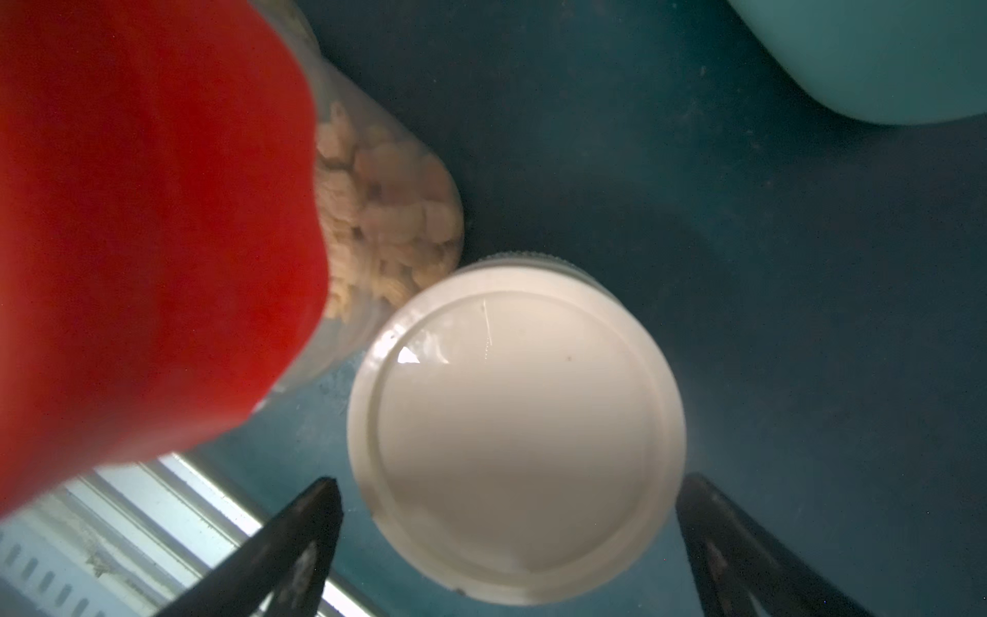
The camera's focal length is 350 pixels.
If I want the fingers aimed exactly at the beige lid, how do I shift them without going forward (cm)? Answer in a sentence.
Correction is 0.2 centimeters right and 2.7 centimeters up.

